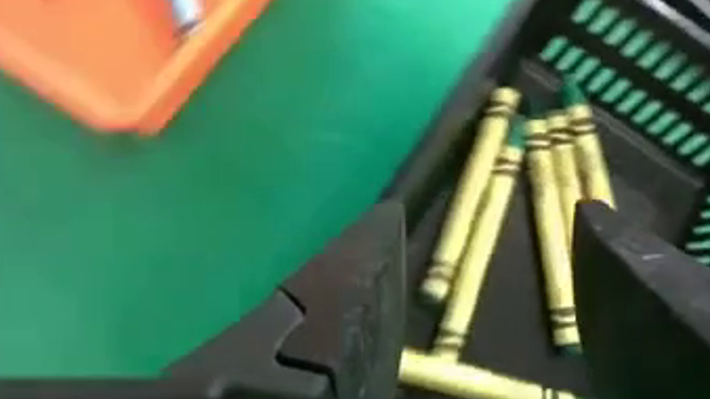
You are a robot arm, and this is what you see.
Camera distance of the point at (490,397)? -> approx. 0.208m
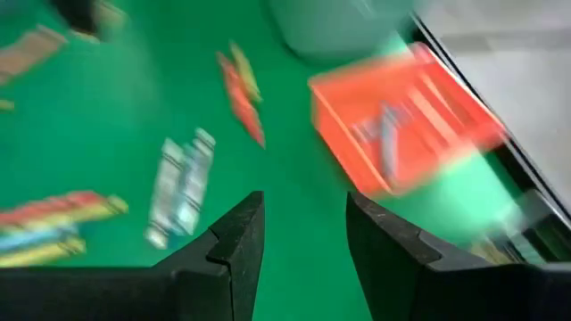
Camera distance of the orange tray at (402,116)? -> approx. 0.327m
